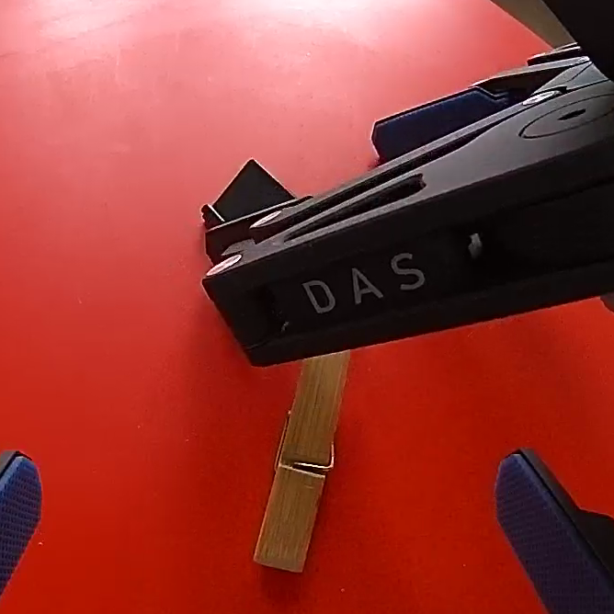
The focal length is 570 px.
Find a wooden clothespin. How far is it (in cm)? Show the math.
Location: (304, 473)
Edge pixels: (277, 453), (332, 466)
Span in the image = √((332 - 277)² + (466 - 453)²) = 57 px
True span ≈ 1.4 cm
Distance from the camera = focal length · true span / span in the image = 570 · 1.4 / 57 = 14.0 cm
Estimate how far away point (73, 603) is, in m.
0.12
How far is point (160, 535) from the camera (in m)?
0.13
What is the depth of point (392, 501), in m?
0.14
